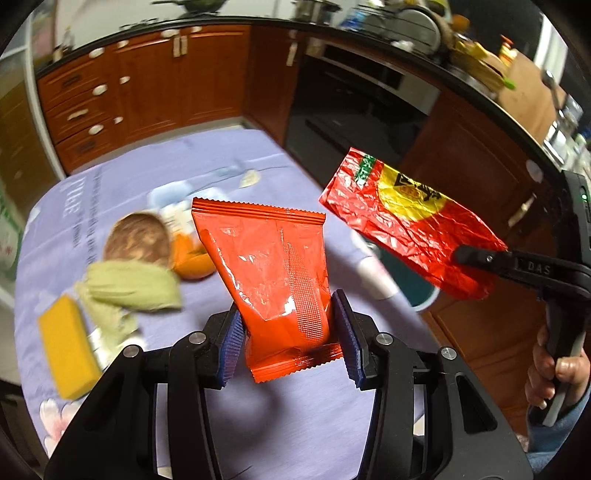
The orange bag at pixel (270, 273) vs pixel (310, 160), which is nearer the lens?
(a) the orange bag at pixel (270, 273) (b) pixel (310, 160)
a
Find the depth of pixel (416, 125).
(a) 49.9 centimetres (b) 72.0 centimetres
a
At what distance from the camera does pixel (352, 408) appear?
(a) 33.2 centimetres (b) 10.9 centimetres (c) 6.3 centimetres (d) 19.1 centimetres
d
Please tell me the depth of pixel (155, 163) as seen from the camera.
(a) 53.4 centimetres (b) 35.9 centimetres (c) 24.2 centimetres
b
Report the depth value at pixel (407, 274).
(a) 29.8 centimetres (b) 48.5 centimetres
b
What depth would a depth sensor at the camera report for pixel (212, 216)?
(a) 11.3 centimetres (b) 5.9 centimetres
a
For the log: distance between pixel (352, 408) and the orange bag at pixel (270, 273)?
(a) 20.1 centimetres (b) 34.2 centimetres (c) 98.7 centimetres (d) 58.1 centimetres
a
How much distance separates the camera from pixel (470, 289)?
(a) 34.5 centimetres (b) 7.3 centimetres (c) 15.9 centimetres
c
